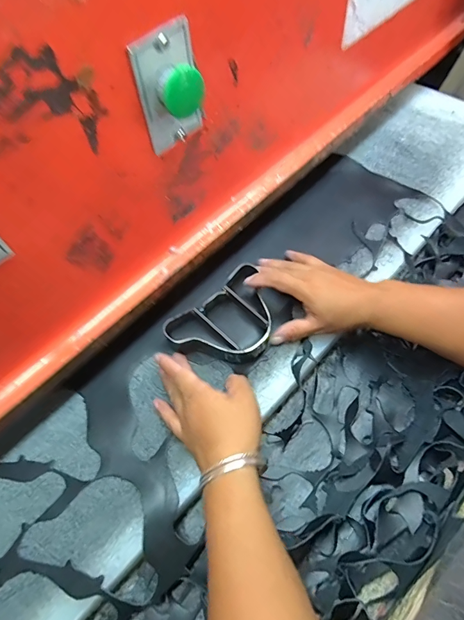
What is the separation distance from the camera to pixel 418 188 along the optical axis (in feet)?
1.91

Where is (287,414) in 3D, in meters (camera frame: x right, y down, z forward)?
(0.066, 0.124, 0.450)

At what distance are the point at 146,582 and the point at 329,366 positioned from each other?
306mm

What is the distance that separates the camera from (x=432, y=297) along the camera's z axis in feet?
1.26

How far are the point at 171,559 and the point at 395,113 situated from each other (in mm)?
762

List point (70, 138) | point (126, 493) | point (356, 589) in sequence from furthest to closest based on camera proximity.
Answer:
point (126, 493) > point (356, 589) > point (70, 138)

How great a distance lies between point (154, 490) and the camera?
1.247ft

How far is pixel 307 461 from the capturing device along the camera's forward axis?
419 millimetres

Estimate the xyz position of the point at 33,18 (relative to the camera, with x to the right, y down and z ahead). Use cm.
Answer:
(-11.8, -17.4, 22.5)

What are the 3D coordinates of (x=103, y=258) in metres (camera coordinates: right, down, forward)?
(-0.129, -0.051, 0.378)

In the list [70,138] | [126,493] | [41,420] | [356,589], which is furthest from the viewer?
[41,420]

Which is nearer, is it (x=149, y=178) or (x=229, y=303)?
(x=149, y=178)

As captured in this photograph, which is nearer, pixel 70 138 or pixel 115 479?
pixel 70 138

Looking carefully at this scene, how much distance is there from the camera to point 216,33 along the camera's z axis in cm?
32.6

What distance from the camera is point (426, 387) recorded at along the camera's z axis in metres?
0.43

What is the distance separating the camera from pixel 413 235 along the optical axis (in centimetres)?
52.6

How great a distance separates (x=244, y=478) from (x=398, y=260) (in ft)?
1.18

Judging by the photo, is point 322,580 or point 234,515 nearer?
point 234,515

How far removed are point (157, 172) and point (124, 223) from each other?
0.192 feet

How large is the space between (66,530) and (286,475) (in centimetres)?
22.9

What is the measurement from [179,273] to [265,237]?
16.7 cm

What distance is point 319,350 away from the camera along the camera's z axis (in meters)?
0.45

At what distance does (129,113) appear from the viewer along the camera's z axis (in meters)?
0.31
